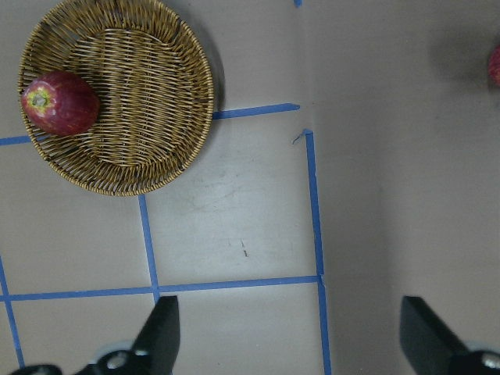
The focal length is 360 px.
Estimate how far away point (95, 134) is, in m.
0.49
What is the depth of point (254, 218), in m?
0.49
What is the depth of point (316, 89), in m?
0.46
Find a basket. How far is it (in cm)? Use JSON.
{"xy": [143, 62], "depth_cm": 46.8}
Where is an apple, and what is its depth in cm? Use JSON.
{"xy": [59, 101], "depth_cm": 42.1}
